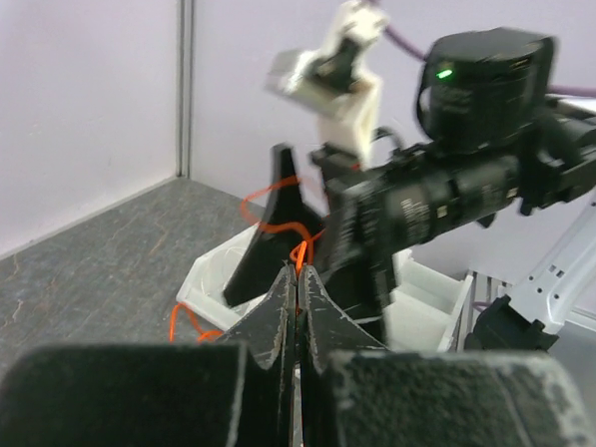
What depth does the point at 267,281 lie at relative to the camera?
28.8 centimetres

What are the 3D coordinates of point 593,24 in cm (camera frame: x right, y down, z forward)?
(45.1, -30.4, 58.8)

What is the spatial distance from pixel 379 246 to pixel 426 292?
555mm

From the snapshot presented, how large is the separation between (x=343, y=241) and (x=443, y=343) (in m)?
0.40

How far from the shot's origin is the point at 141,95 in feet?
2.69

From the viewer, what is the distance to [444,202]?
0.778ft

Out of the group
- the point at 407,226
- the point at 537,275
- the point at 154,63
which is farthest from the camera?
the point at 154,63

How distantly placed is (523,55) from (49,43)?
2.255 feet

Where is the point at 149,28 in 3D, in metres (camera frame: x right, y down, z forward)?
(-0.297, -0.390, 0.782)

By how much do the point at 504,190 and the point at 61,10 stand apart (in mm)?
700

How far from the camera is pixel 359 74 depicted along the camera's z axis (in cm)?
20.3

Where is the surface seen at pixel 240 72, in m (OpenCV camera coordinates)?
(-0.126, -0.330, 0.856)

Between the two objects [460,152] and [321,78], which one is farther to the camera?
[460,152]

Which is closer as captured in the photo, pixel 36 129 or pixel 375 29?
pixel 375 29

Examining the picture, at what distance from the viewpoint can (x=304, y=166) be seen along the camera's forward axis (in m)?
0.88

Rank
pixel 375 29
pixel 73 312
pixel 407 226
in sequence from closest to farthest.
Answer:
pixel 375 29
pixel 407 226
pixel 73 312

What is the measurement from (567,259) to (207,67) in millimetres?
784

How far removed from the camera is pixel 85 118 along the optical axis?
72.0cm

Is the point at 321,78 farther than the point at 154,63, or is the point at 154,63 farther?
the point at 154,63

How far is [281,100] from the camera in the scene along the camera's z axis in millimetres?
843

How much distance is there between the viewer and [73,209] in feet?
2.49

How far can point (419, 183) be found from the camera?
23.6 centimetres

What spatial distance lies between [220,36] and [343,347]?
0.89m
